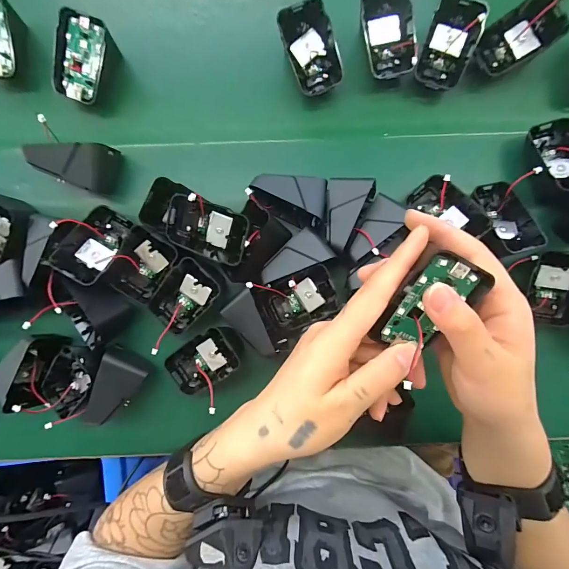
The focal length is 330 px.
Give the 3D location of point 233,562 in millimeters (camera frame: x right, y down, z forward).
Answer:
(-32, 177, 208)

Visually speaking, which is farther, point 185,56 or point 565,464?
point 565,464

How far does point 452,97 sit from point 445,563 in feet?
1.289

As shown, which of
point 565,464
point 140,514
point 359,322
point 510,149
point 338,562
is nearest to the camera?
point 359,322

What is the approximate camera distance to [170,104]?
13.24 inches

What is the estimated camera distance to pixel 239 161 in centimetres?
33.8

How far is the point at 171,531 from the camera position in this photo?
25.6cm

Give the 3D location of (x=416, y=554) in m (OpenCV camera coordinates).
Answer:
(0.093, 0.190, 0.226)

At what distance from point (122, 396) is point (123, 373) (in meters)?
0.022

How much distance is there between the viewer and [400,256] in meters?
0.185

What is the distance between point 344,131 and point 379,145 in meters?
0.037

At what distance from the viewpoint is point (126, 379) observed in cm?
29.2

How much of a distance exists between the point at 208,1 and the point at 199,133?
0.414ft

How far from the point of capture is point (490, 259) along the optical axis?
0.193 metres

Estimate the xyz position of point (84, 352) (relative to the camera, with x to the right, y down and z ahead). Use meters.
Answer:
(-0.173, 0.060, 0.296)

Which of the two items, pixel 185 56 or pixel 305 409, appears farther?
pixel 185 56

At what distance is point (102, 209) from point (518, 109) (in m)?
0.419

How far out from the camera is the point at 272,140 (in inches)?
13.18

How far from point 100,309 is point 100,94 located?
209 millimetres

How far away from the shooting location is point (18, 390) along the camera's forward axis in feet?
1.005

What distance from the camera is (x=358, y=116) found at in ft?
1.091

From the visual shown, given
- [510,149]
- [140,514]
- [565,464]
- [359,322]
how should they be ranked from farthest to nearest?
[565,464] → [510,149] → [140,514] → [359,322]

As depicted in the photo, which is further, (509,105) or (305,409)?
(509,105)
